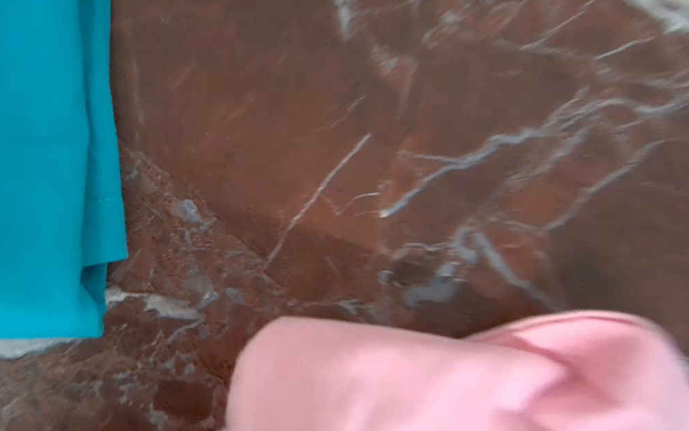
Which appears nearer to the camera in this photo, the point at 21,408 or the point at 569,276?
the point at 21,408

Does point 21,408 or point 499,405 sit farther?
point 499,405

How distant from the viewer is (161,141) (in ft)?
0.503

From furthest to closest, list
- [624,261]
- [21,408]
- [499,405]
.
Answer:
[624,261]
[499,405]
[21,408]

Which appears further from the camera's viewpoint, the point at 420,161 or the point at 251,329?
the point at 420,161

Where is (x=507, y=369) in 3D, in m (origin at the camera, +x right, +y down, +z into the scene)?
(0.050, 0.047, 0.169)

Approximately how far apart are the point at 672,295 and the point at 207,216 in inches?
7.29

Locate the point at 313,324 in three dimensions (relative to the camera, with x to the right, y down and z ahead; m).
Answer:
(-0.011, 0.033, 0.152)

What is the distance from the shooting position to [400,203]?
0.604 feet

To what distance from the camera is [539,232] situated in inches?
8.00

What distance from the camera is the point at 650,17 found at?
8.77 inches

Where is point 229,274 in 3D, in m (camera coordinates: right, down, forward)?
(-0.041, 0.020, 0.161)

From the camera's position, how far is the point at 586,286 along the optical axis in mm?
209

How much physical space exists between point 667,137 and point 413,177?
10.6cm

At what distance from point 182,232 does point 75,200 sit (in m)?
0.040

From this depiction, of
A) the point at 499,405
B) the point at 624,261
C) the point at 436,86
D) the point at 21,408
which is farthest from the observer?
the point at 624,261

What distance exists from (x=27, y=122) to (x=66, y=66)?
2.0 centimetres

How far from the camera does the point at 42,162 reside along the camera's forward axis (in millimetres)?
119

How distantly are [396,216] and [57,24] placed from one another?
0.131 m

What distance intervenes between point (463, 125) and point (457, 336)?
74 mm

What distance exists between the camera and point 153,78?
0.502 ft

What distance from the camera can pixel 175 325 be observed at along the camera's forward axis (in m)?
0.153

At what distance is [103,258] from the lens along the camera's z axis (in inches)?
5.18
